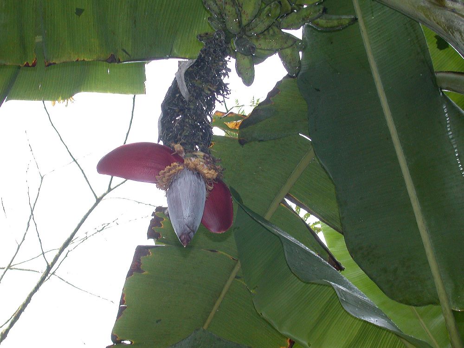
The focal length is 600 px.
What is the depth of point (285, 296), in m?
1.253
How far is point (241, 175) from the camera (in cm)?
155.7
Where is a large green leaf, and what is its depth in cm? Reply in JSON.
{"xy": [283, 125], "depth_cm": 153.7}
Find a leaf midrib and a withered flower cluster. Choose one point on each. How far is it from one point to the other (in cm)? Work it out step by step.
Leaf midrib: pixel (266, 216), depth ≈ 155.1 cm
Withered flower cluster: pixel (199, 99), depth ≈ 112.4 cm
Gap in the image plane ≈ 29.1 cm
Depth gap = 155.1 − 112.4 = 42.7 cm
Distance = √(gap in the image plane² + depth gap²) = √(29.1² + 42.7²) = 51.7 cm
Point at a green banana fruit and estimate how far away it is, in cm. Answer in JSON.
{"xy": [273, 39], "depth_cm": 125.8}
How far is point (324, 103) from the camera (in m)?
1.390
